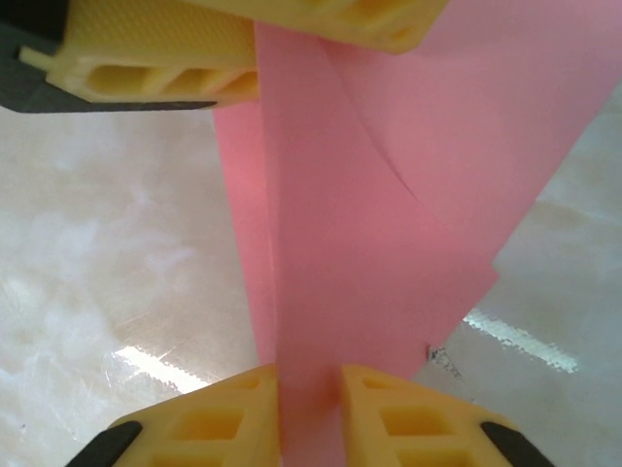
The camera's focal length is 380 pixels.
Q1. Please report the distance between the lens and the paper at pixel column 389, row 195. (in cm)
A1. 10.0 cm.

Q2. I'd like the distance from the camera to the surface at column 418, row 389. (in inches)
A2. 3.0 in.

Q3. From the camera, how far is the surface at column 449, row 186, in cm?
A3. 10.0 cm.

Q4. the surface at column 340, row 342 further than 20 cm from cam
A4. No.

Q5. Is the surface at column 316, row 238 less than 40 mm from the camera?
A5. No.

